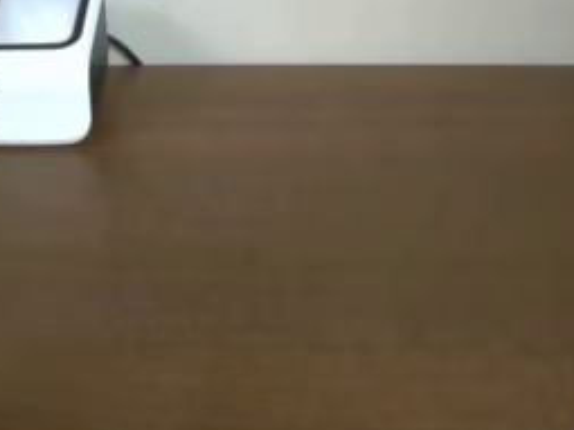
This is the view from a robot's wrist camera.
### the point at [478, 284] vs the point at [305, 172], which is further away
The point at [305, 172] is farther.

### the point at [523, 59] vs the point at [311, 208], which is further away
The point at [523, 59] is farther.

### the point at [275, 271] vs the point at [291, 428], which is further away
The point at [275, 271] is farther.

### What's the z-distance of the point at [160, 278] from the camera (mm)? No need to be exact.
It's about 384 millimeters away.

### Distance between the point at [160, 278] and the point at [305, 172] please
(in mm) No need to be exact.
I'd say 133 millimeters.

